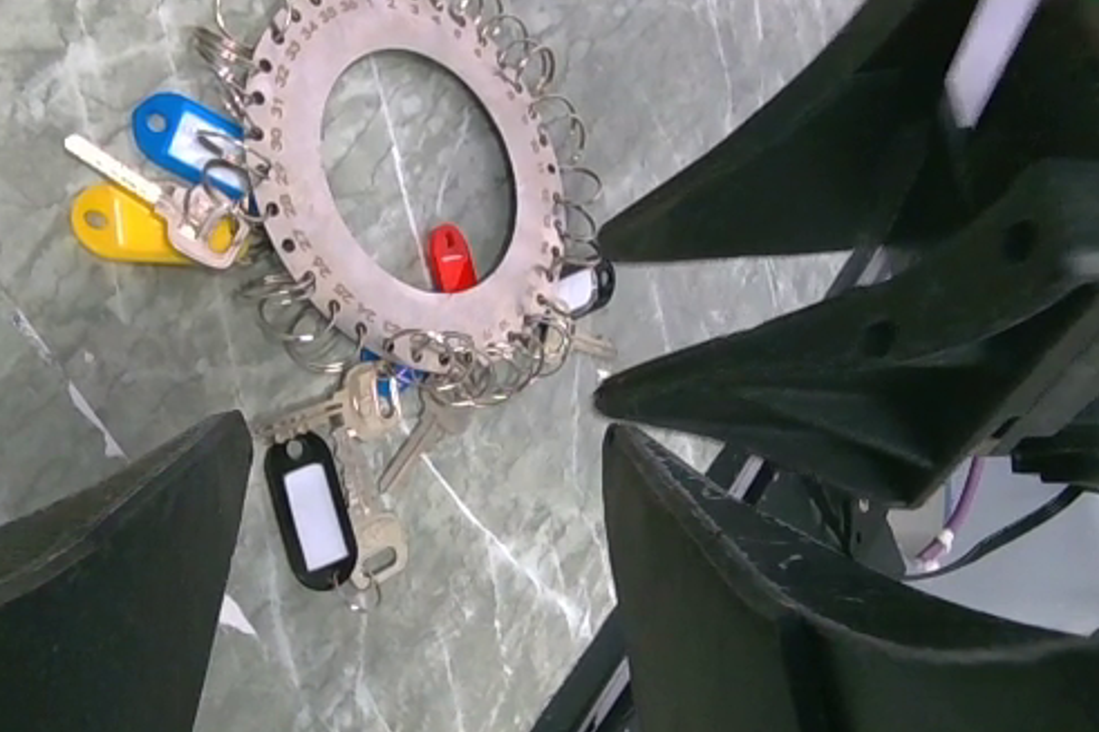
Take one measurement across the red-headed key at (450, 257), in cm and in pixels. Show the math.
True size ≈ 2.3 cm
Edges: (442, 224), (458, 290)
Size in pixels = sqrt((458 - 442)^2 + (290 - 224)^2) = 68 px
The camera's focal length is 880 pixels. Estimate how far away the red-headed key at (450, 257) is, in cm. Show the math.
Depth = focal length * true size / size in pixels = 880 * 2.3 / 68 = 29.8 cm
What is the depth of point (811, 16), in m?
0.525
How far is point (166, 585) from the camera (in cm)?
11.0
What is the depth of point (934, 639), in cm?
6.2
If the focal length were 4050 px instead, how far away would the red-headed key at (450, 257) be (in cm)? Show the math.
Depth = focal length * true size / size in pixels = 4050 * 2.3 / 68 = 137.0 cm
